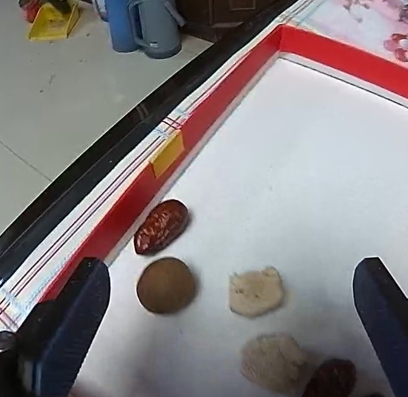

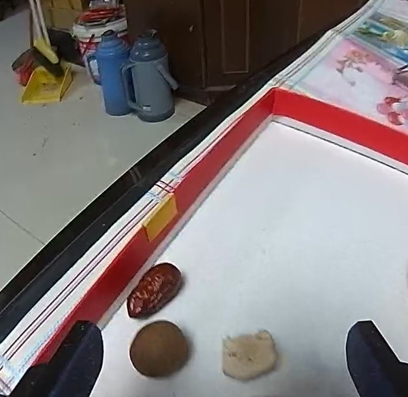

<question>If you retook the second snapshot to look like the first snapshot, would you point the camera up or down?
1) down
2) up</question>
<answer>1</answer>
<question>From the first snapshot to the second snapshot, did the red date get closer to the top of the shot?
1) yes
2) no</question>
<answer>2</answer>
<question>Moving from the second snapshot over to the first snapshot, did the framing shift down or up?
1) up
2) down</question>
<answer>2</answer>
